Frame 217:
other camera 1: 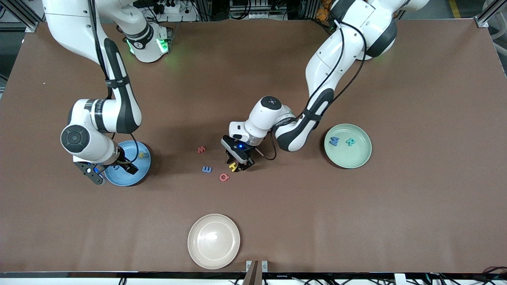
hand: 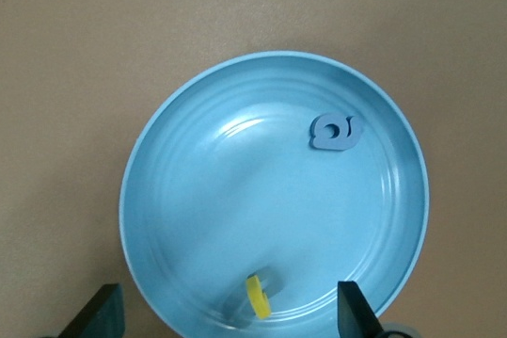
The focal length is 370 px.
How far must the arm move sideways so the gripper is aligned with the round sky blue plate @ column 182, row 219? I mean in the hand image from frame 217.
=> Left by 1.4 inches
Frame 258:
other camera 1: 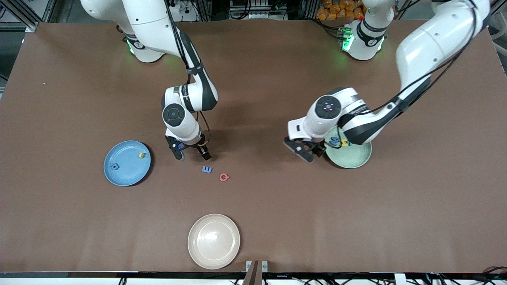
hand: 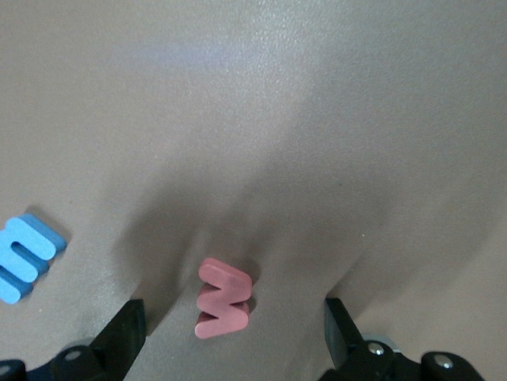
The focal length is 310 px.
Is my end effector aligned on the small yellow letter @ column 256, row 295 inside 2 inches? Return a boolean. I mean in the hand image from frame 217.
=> True
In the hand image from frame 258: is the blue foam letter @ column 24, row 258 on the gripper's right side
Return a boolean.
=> False
